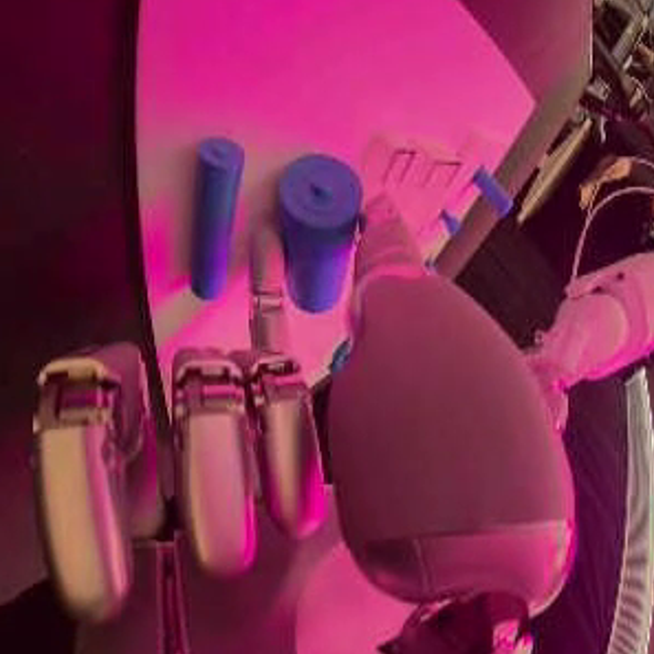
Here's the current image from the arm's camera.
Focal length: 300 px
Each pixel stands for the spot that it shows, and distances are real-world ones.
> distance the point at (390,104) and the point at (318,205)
6.1 cm
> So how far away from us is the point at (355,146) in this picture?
13.3 cm
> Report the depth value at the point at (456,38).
11.9 cm
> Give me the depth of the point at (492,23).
12.5 cm
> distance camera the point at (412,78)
12.3 cm
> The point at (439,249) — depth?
37.0 cm
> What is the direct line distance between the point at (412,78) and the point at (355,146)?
4.1 cm
